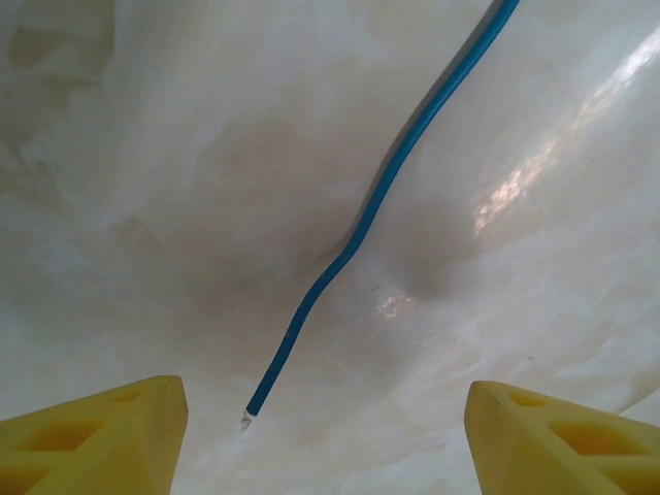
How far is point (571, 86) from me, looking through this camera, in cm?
About 9.3 centimetres
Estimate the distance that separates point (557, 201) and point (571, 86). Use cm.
About 2.8 centimetres
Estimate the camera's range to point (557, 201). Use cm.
About 10.4 centimetres
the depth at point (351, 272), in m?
About 0.113 metres
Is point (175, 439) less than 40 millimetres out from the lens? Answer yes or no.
No
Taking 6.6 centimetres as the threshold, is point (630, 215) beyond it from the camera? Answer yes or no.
Yes
